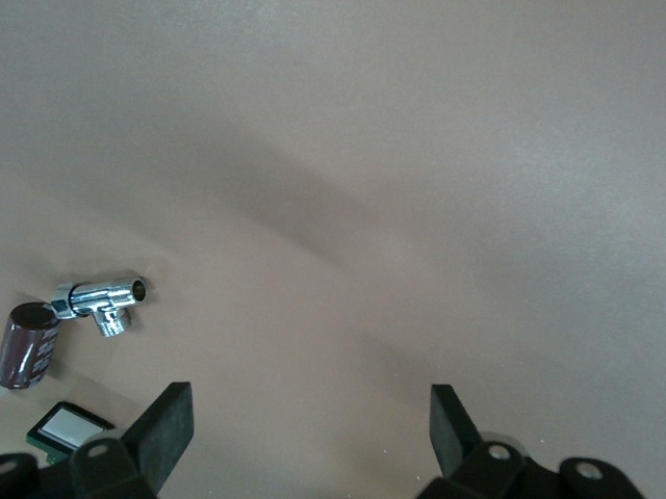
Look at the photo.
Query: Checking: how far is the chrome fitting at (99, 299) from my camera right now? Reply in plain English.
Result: The chrome fitting at (99, 299) sits about 27 centimetres away.
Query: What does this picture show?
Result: A black gripper is open over a plain beige-grey surface, with a shiny metal fitting, a dark maroon cylinder and a small dark-edged item with a pale top on the left.
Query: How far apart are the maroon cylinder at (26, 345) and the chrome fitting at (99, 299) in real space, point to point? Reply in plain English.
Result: Somewhere around 7 centimetres.
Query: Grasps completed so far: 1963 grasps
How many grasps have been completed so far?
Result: 1963 grasps
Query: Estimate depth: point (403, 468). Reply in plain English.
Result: Roughly 31 centimetres.
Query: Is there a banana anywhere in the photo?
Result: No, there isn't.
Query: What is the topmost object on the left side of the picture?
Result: It is a shiny chrome pipe fitting with a side outlet.
